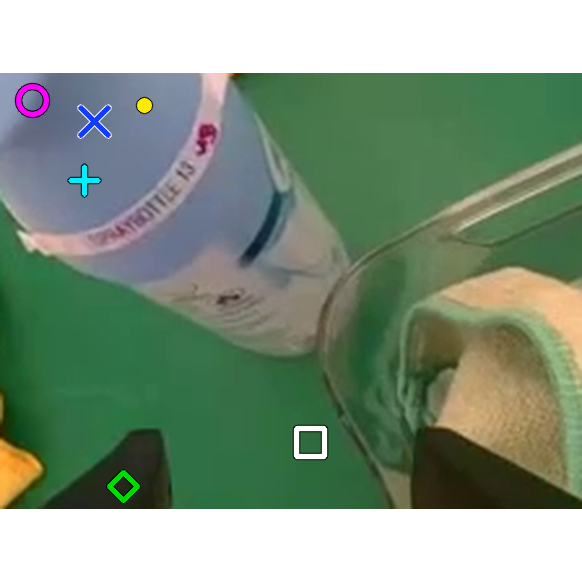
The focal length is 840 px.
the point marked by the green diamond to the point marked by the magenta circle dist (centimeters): 7.1
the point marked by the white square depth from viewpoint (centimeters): 33.7
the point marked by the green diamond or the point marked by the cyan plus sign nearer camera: point marked by the green diamond
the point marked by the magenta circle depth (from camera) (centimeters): 12.9
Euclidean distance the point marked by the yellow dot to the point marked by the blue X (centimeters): 1.2
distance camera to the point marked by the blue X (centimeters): 15.1
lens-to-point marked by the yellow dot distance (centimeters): 16.0
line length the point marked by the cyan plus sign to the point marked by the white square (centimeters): 19.9
